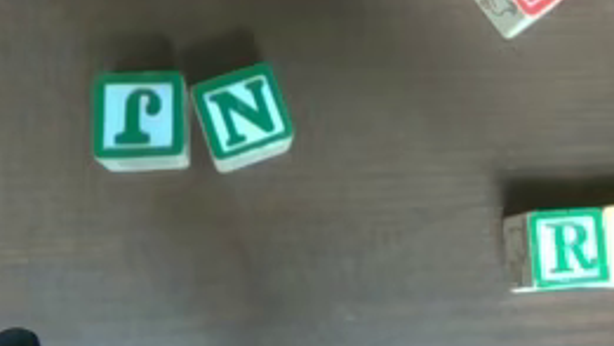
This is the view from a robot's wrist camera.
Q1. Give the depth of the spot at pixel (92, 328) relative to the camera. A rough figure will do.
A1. 0.29 m

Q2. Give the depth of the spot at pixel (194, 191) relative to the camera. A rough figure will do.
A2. 0.30 m

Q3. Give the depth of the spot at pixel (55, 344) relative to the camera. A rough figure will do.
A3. 0.29 m

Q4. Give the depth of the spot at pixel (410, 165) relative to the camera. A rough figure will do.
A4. 0.31 m

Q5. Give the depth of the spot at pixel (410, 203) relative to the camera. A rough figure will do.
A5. 0.30 m

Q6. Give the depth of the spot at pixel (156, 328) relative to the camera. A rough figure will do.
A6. 0.29 m

